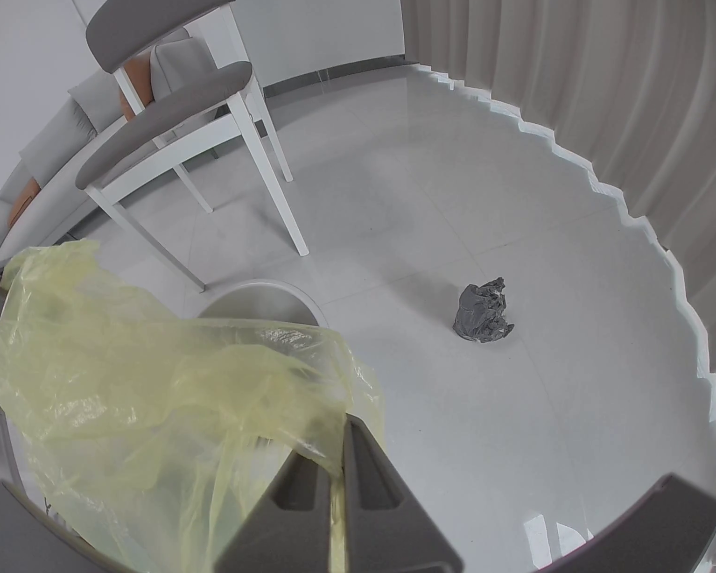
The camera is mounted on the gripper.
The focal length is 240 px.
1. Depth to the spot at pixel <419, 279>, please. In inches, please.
22.1in
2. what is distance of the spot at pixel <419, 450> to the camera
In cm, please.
38.5cm
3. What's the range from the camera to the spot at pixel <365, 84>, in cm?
132.7cm
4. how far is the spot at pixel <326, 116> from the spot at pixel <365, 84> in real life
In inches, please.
21.5in
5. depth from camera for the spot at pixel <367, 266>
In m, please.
0.599m
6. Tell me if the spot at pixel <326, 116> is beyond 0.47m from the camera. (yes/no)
yes
